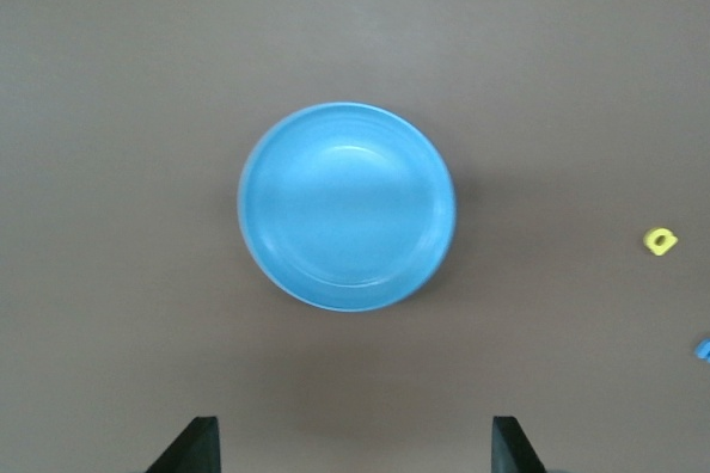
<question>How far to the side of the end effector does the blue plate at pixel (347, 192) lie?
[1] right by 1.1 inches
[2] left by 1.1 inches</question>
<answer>[2]</answer>
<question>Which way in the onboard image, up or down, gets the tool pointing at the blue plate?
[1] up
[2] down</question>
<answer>[1]</answer>
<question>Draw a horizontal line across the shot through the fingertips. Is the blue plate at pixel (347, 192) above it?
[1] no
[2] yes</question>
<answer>[2]</answer>
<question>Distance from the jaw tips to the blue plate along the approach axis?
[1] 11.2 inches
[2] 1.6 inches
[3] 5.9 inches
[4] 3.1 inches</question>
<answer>[1]</answer>
